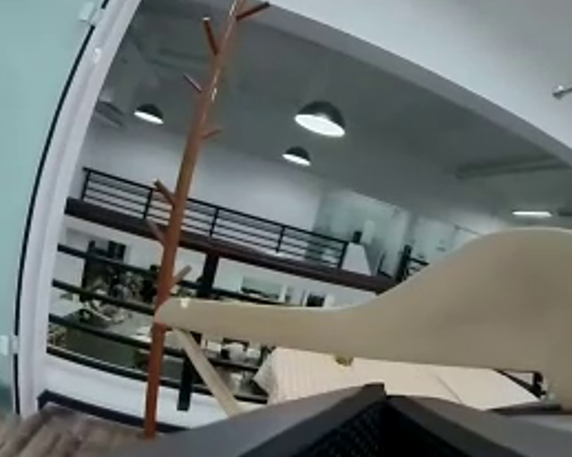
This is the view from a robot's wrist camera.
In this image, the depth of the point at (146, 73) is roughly five hundred seven centimetres.
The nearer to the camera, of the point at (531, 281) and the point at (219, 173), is the point at (531, 281).
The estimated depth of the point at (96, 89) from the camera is one hundred forty-five centimetres.
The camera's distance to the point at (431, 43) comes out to one hundred sixty-three centimetres.
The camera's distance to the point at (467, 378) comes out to one hundred eight centimetres.
